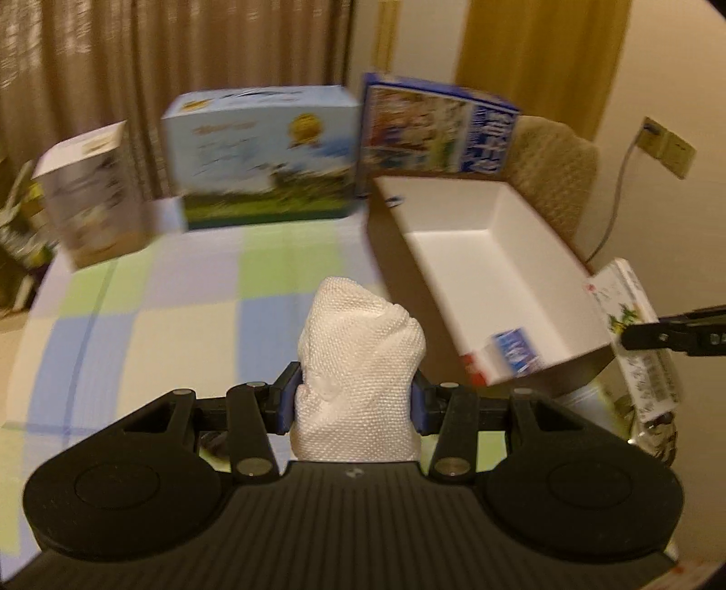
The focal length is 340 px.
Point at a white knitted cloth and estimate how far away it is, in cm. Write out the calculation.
Location: (361, 349)
Edges: (302, 367), (414, 373)
Apparent span = sqrt((414 - 302)^2 + (373 - 367)^2) = 112 px
True span: about 4.3 cm
Depth = focal length * true span / apparent span = 340 * 4.3 / 112 = 13.1 cm
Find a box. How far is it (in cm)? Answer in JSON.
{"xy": [250, 154], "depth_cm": 44.4}
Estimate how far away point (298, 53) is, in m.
1.074
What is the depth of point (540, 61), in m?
0.532
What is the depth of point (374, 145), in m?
0.542
